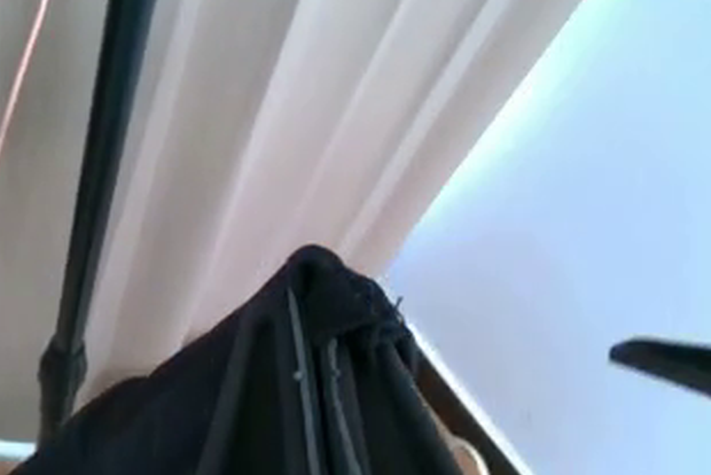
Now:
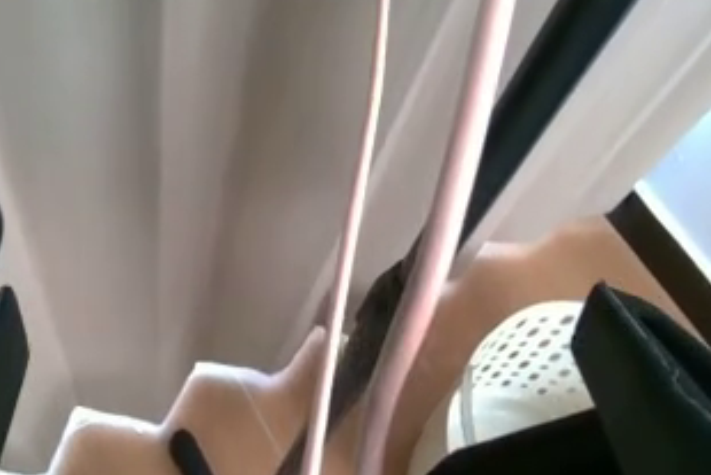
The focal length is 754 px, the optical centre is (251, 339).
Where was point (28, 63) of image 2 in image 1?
out of view
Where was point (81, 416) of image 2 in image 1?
out of view
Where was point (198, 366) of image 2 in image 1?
out of view
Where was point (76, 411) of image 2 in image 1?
out of view
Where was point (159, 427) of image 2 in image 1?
out of view
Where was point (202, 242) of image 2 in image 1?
out of view
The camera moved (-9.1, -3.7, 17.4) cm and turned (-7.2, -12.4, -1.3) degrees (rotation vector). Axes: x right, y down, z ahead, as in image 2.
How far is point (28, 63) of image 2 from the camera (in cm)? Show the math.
In image 1: out of view, so can't triangulate
Estimated depth: about 51.1 cm
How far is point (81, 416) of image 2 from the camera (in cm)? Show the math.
In image 1: out of view, so can't triangulate
Estimated depth: about 121.2 cm
